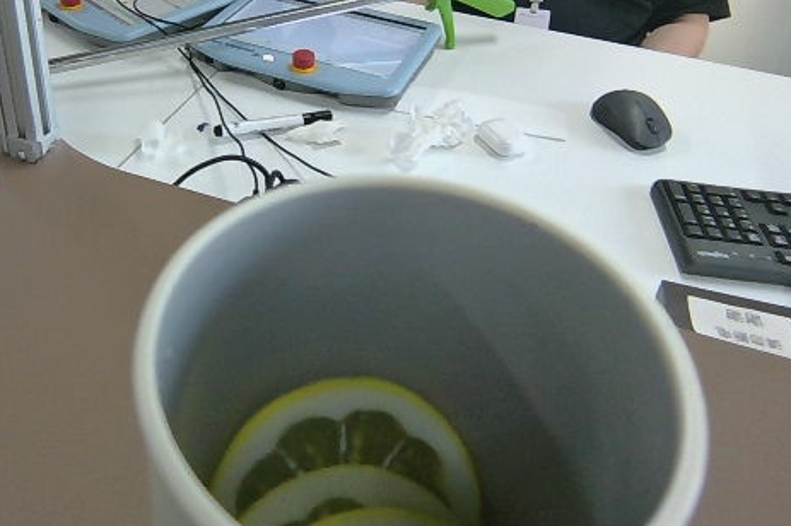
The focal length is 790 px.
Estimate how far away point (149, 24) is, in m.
1.075
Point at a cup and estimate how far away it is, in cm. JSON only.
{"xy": [433, 287], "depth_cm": 15.9}
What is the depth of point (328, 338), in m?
0.165
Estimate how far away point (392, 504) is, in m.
0.156
